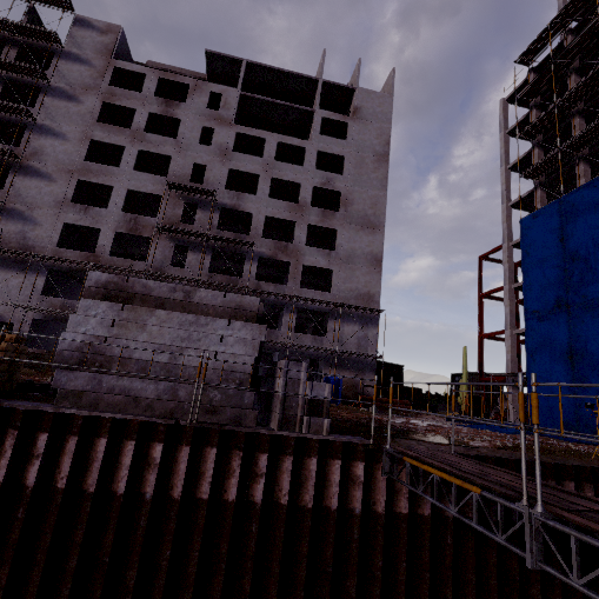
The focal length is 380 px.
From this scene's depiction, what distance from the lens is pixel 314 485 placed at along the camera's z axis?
7.65 m

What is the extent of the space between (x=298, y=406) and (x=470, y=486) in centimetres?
399

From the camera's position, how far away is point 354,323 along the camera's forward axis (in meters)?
33.6

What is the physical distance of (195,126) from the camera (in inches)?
1368

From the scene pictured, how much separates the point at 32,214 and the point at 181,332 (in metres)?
30.2

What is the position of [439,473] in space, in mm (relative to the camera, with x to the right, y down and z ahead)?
(2166, 2667, 5904)

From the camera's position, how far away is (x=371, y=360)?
109ft

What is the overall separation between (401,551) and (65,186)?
3531cm

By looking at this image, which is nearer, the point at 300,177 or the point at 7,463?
the point at 7,463

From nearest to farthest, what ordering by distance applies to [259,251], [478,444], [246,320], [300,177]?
[246,320] → [478,444] → [259,251] → [300,177]

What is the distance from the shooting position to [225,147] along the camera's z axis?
34814 millimetres

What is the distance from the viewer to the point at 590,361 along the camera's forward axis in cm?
2218

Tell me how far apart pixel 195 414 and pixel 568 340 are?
2500 centimetres

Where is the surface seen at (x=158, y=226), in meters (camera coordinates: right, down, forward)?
(-11.40, -5.99, 30.47)

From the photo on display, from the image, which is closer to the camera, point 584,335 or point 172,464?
point 172,464

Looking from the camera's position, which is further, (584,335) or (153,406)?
(584,335)

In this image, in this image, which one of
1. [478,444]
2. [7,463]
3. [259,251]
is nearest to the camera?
[7,463]

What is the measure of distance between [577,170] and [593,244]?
7625mm

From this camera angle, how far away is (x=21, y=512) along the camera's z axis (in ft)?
22.1

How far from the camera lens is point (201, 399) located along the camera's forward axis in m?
8.24

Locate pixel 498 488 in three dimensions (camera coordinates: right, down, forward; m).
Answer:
(2.52, 2.38, 4.84)

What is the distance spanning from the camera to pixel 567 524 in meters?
8.47

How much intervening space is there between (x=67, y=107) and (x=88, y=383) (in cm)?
3521
